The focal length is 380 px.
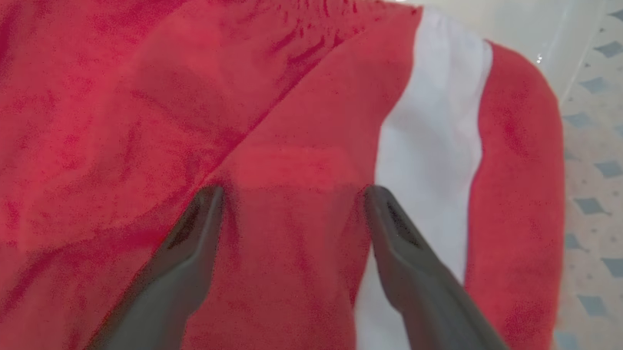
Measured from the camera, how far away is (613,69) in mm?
108

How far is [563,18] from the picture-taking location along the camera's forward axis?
12.5 cm

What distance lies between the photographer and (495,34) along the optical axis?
5.36 inches

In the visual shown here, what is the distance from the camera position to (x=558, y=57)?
0.412 feet

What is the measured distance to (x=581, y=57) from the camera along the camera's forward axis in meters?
0.118

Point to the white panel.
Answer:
(431,136)

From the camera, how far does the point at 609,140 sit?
0.102 metres

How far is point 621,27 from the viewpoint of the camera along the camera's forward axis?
107mm

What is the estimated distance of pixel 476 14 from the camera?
5.39 inches
